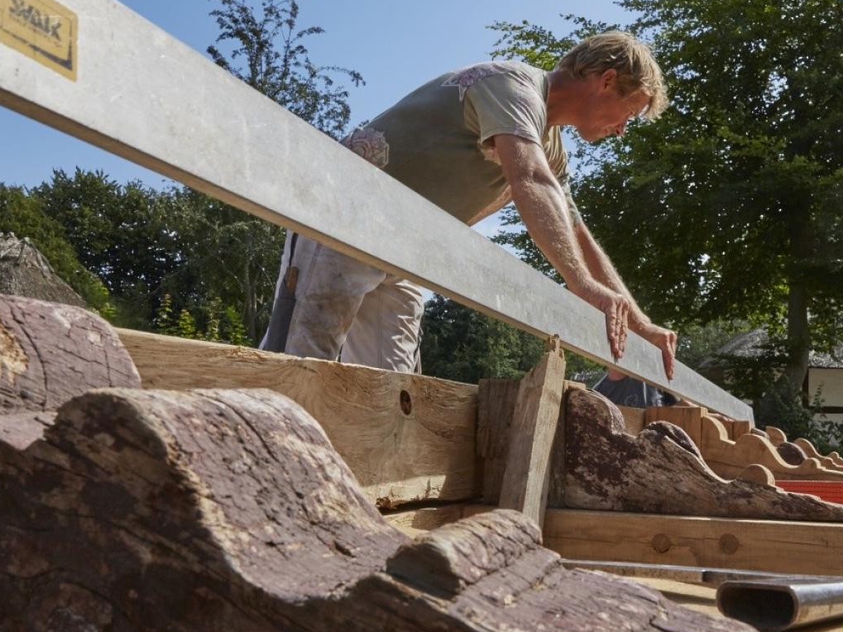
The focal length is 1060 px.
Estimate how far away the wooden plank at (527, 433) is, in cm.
186.4
